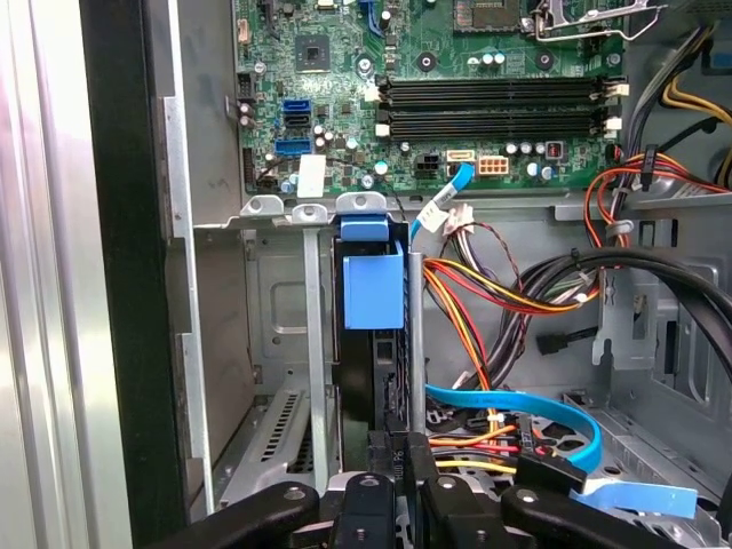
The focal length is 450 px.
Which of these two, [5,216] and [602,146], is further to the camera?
[5,216]

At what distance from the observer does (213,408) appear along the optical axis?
0.222m

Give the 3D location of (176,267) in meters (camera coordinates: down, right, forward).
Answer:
(-0.004, -0.062, 0.148)

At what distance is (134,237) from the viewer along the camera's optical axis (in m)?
0.140

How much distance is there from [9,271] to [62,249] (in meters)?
0.042

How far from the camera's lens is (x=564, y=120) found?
0.926 ft

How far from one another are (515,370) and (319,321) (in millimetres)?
208

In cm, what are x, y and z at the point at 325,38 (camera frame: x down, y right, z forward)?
(-15.1, -2.5, 28.0)

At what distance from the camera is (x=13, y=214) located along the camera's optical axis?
31.5 cm

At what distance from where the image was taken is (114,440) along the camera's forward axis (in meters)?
0.336

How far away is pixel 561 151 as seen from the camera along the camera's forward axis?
0.283 m

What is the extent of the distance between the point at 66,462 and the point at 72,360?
0.262ft

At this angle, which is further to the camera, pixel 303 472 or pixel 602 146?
pixel 602 146

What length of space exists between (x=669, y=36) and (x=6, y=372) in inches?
20.01

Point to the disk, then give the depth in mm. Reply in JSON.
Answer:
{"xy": [374, 343], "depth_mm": 164}

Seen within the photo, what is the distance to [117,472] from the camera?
33.9 cm

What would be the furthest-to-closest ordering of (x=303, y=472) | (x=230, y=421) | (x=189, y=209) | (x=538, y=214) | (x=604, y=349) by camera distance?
(x=538, y=214), (x=604, y=349), (x=230, y=421), (x=303, y=472), (x=189, y=209)

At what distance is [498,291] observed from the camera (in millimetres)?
242
